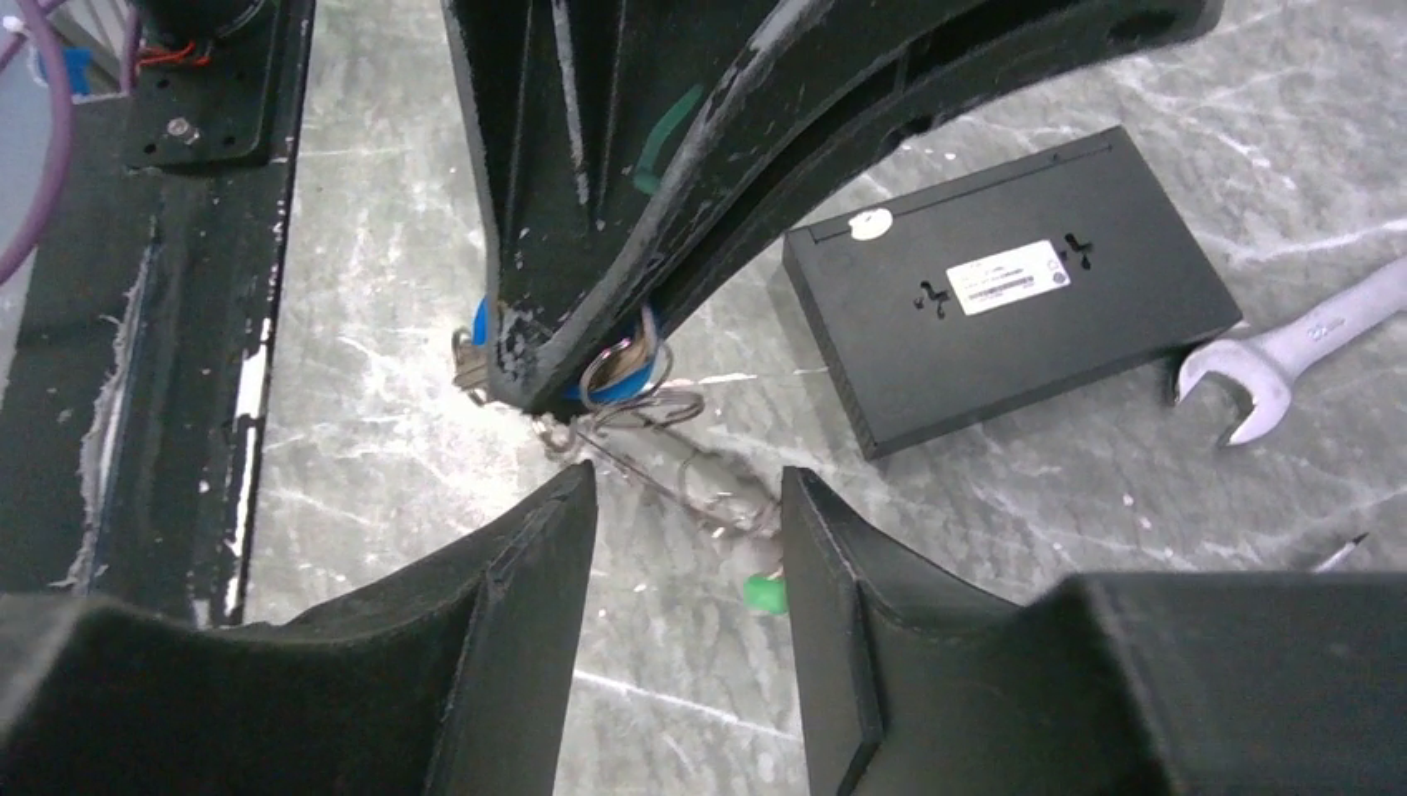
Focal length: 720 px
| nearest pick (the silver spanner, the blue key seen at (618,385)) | the blue key |
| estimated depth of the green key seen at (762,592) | 28.0 cm |
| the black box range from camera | 29.2 cm |
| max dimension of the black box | 15.9 cm |
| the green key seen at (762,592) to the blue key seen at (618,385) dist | 17.8 cm |
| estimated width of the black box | 10.0 cm |
